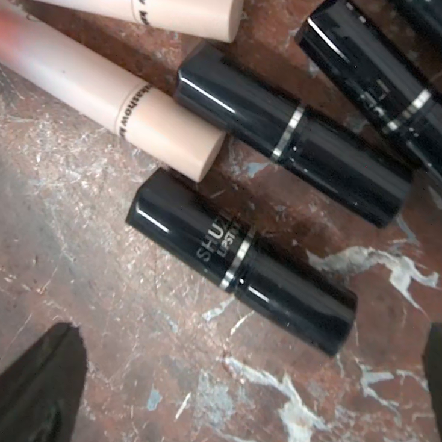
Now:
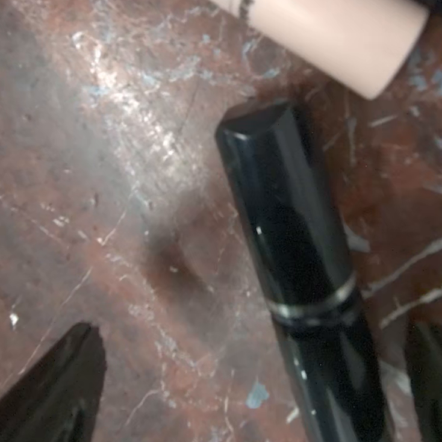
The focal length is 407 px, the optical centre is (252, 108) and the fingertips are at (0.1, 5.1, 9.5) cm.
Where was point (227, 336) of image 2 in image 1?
[130, 355]
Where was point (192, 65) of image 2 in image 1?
[101, 164]
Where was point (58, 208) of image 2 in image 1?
[8, 268]
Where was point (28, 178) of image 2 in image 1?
out of view
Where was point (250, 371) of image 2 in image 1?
[147, 381]
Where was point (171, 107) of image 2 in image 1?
[88, 191]
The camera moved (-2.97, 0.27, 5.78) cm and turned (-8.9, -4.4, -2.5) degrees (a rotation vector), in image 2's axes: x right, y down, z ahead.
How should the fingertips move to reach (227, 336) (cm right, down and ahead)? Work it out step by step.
In image 1: (130, 355)
Lens distortion: small
Corrected for the turn = (130, 355) rotated by (8.9, 4.4, 2.5) degrees = (163, 267)
Shift in y = 267 − 336 = -69 px
Pixels from centre = 267 − 108 = 159 px
Depth = (focal length × move down − pixels from centre × move ahead) ÷ shift = (407 × 0.27 − 159 × 5.78) ÷ (-69) = (109.89 − 919.02) ÷ (-69) = -809.13 ÷ (-69) = 11.7 cm
Right of the camera ≈ -0.7 cm
Down from the camera ≈ 6.1 cm
Offset = (right, down, depth) − fingertips = (-0.7, 6.1, 11.7) − (0.1, 5.1, 9.5) = (-0.8, 1.0, 2.2) cm
Would the fingertips close on that exact spot? no
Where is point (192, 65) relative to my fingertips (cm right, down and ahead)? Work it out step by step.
In image 1: (101, 164)
Lens distortion: small
Corrected for the turn = (101, 164) rotated by (8.9, 4.4, 2.5) degrees = (136, 94)
Shift in x = 136 − 192 = -56 px
Pixels from centre = 136 − 252 = -116 px
Depth = (focal length × move right − pixels from centre × move ahead) ÷ shift = (407 × (-2.97) − (-116) × 5.78) ÷ (-56) = (-1208.79 − (-670.48)) ÷ (-56) = -538.31 ÷ (-56) = 9.6 cm
Right of the camera = (x − centre x) × depth ÷ focal length = (192 − 252) × 9.6 ÷ 407 = -1.4 cm
Down from the camera = (y − centre y) × depth ÷ focal length = (65 − 108) × 9.6 ÷ 407 = -1.0 cm
Offset = (right, down, depth) − fingertips = (-1.4, -1.0, 9.6) − (0.1, 5.1, 9.5) = (-1.5, -6.1, 0.1) cm
Would the fingertips close on that exact spot? no
